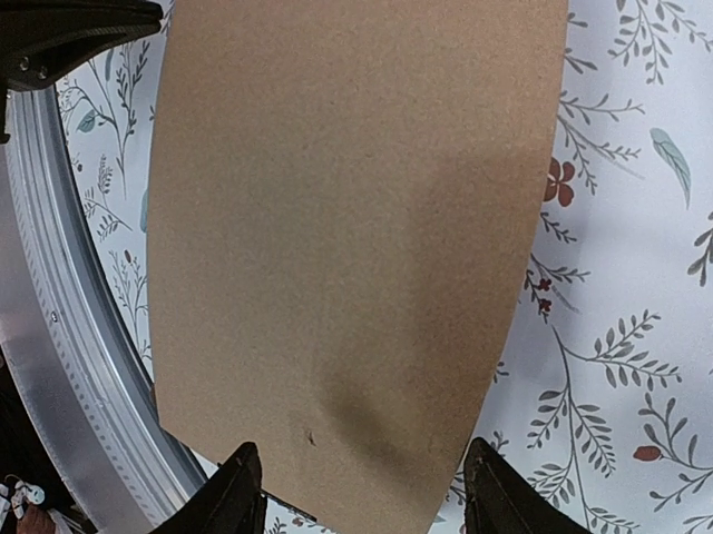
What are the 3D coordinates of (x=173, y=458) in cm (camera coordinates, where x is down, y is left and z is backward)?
(14.3, 13.6, -23.2)

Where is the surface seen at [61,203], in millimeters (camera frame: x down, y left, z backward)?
(-50, 240, -240)

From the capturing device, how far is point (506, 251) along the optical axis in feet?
0.261

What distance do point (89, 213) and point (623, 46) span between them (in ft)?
0.959

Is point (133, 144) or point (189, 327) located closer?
point (189, 327)

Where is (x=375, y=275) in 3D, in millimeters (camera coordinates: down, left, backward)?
(3, -4, -94)

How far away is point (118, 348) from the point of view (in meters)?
0.234

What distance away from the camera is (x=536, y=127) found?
7.1 centimetres

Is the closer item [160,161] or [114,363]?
[160,161]

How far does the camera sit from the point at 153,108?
0.544ft

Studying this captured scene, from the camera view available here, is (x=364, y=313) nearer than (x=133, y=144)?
Yes

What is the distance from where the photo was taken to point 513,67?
0.070 metres

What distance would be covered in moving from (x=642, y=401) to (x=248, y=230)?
138 millimetres

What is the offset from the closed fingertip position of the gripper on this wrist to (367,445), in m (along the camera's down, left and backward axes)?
(0.002, -0.001, -0.012)

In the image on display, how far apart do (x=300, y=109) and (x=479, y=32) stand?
4.9cm

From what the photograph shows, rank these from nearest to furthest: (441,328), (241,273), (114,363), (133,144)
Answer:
(441,328) < (241,273) < (133,144) < (114,363)

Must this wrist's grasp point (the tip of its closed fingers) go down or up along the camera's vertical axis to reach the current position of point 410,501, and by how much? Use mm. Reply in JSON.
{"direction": "down", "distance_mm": 22}

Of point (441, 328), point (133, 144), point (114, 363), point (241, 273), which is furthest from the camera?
point (114, 363)

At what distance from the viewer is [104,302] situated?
23.7cm

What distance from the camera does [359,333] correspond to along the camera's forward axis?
0.324ft

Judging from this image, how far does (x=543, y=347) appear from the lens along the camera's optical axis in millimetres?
109

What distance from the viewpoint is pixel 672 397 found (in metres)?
0.091

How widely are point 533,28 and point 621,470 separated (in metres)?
0.143

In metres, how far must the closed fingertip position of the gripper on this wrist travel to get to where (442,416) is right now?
0.025

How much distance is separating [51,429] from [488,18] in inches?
26.23

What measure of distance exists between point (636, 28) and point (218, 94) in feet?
0.428

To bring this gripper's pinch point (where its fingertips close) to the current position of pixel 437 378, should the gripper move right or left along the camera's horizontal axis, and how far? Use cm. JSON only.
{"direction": "right", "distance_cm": 1.9}
